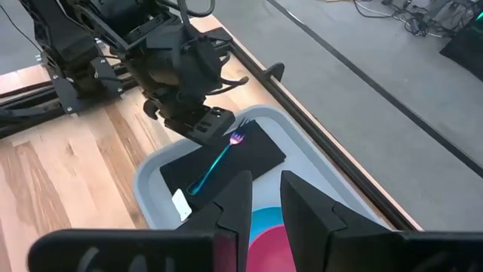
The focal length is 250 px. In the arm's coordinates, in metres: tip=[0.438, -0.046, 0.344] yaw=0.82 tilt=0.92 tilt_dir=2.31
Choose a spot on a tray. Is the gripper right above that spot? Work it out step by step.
Tray: pixel (307, 162)
Going straight down, the gripper lands at: (226, 259)
Error right in the picture ≈ 0.168 m
Error up in the picture ≈ 0.192 m
Picture right, in the arm's axes = (cos(yaw), sin(yaw)) = (cos(0.82), sin(0.82)) = (0.682, 0.731)
Picture up, in the arm's axes = (-sin(yaw), cos(yaw)) = (-0.731, 0.682)
Move = error right · picture right + error up · picture up = 0.168 · (0.682, 0.731) + 0.192 · (-0.731, 0.682) = (-0.026, 0.254) m
Target = tip + move = (0.438, -0.046) + (-0.026, 0.254) = (0.412, 0.208) m
Distance to move = √((-0.026)² + 0.254²) = 0.255 m
Lined up (within 0.02 m)? 0.255 ≥ 0.02, so no
